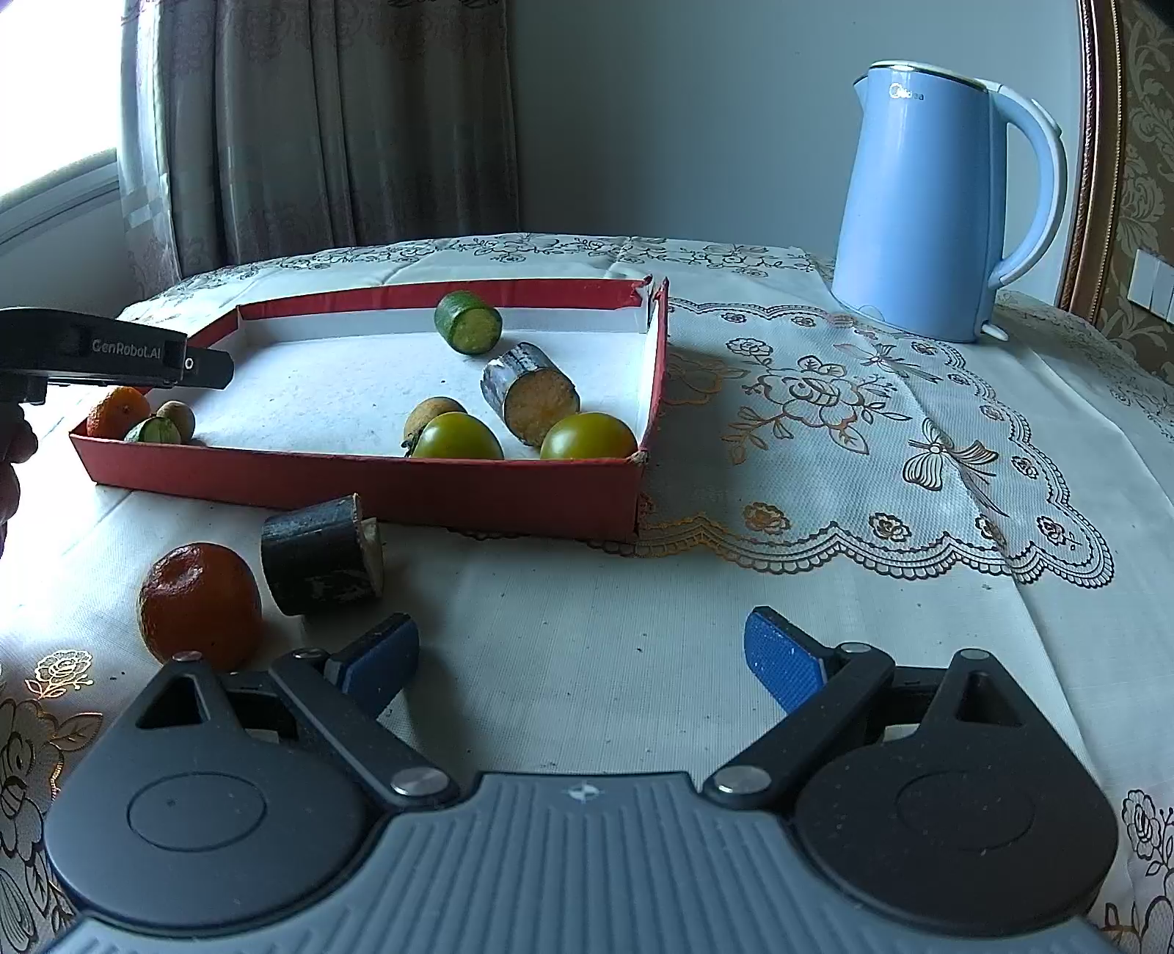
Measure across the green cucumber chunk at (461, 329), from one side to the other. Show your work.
True span ≈ 3.2 cm
Edge pixels: (450, 346), (483, 301)
Span in the image = √((483 - 450)² + (346 - 301)²) = 56 px
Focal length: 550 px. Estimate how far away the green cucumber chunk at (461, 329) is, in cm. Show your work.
Distance from the camera = focal length · true span / span in the image = 550 · 3.2 / 56 = 31.4 cm
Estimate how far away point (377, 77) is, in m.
0.779
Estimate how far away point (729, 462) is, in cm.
23.0
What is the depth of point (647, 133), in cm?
100.9
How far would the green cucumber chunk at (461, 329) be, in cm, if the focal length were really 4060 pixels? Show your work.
Distance from the camera = focal length · true span / span in the image = 4060 · 3.2 / 56 = 232.0 cm
